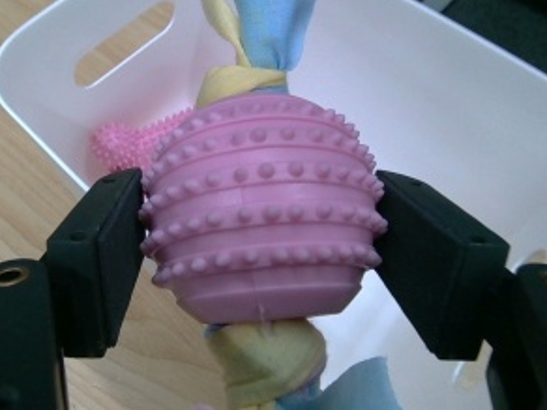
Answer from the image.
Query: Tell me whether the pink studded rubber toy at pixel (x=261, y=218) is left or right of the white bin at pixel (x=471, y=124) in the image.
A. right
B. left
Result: B. left
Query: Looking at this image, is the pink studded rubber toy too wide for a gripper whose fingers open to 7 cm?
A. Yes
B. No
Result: B. No
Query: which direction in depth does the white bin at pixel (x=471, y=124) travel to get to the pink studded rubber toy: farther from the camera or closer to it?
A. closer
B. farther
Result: A. closer
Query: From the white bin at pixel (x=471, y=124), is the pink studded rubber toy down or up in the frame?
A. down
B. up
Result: A. down
